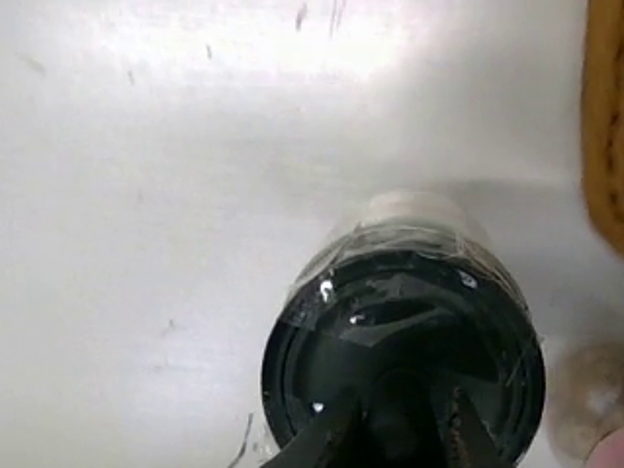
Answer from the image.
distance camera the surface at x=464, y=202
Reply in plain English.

Roughly 33.6 cm.

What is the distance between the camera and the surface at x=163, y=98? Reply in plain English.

It's 34.8 cm away.

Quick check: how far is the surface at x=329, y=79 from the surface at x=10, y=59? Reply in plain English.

13.5 cm or so.

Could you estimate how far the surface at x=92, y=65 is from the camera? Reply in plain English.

The depth is 35.0 cm.

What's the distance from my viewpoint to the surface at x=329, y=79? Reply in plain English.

Looks like 33.6 cm.

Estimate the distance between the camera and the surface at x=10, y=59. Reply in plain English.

Close to 35.5 cm.

